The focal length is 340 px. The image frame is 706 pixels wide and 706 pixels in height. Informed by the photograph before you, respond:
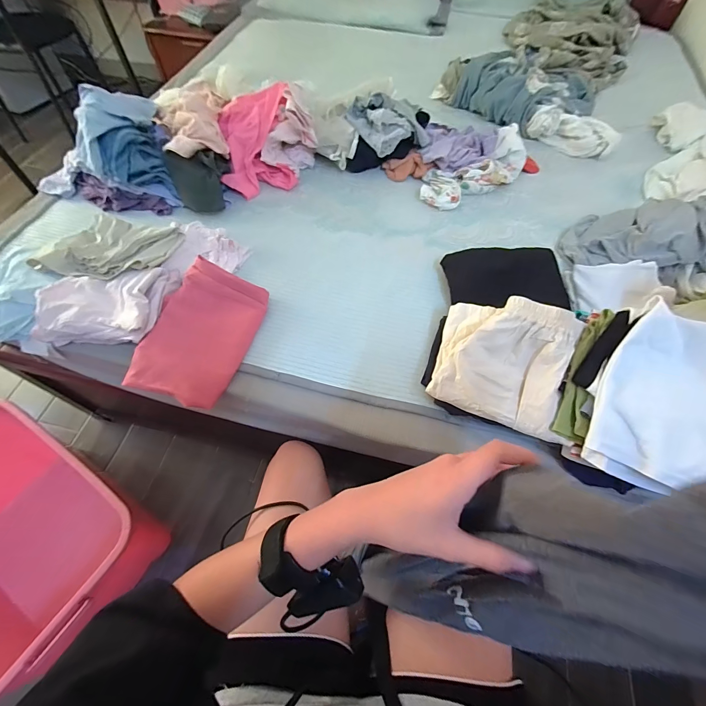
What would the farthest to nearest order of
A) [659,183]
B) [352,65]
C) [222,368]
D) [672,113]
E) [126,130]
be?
[352,65], [672,113], [659,183], [126,130], [222,368]

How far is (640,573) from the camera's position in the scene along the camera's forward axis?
169 millimetres

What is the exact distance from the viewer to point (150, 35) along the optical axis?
66.52 inches

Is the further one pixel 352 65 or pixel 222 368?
pixel 352 65

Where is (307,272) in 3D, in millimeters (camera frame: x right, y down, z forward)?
(-98, -173, 725)

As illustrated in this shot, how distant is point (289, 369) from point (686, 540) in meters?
0.532

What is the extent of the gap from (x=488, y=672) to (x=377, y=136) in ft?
3.373

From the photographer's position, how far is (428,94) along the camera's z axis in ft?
3.728

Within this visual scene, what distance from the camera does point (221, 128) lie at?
0.839m

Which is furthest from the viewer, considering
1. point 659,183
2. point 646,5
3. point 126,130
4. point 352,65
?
point 646,5

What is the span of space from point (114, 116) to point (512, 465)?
100.3 cm

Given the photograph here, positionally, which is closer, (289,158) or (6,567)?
(289,158)

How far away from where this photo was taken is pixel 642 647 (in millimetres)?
196

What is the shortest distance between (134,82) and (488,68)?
170.9cm

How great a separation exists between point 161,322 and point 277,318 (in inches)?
7.91

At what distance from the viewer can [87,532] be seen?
1.202 meters

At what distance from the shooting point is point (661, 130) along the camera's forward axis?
3.224 ft

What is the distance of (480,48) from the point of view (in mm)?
1298

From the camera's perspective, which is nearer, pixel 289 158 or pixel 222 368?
pixel 222 368

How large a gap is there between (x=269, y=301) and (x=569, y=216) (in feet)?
2.354

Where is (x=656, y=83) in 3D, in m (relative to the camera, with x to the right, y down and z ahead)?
(0.992, -0.881, 1.110)

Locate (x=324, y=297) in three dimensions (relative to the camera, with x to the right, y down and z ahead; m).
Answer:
(-0.058, -0.115, 0.697)

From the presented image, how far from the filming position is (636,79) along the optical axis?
114.4 centimetres
